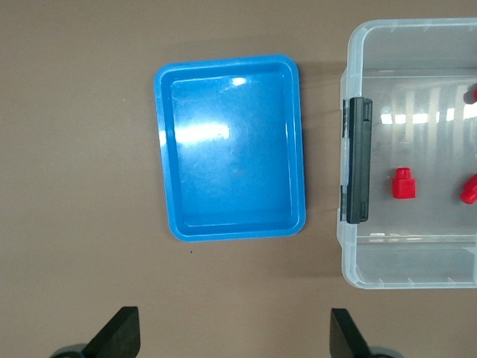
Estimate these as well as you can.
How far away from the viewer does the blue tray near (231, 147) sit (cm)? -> 63.0 cm.
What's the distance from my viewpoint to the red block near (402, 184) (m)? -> 0.599 m.
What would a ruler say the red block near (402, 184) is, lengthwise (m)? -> 0.058 m.
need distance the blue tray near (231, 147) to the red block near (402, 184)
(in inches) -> 12.9 in.
